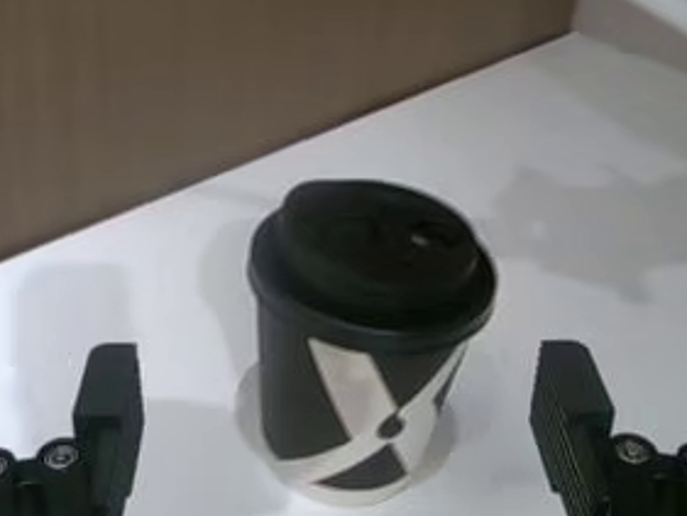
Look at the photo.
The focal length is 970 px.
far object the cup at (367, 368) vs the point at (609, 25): The point at (609, 25).
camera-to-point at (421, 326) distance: 315 millimetres.
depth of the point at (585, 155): 616 millimetres.
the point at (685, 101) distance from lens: 706 millimetres.
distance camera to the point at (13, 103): 434 millimetres.
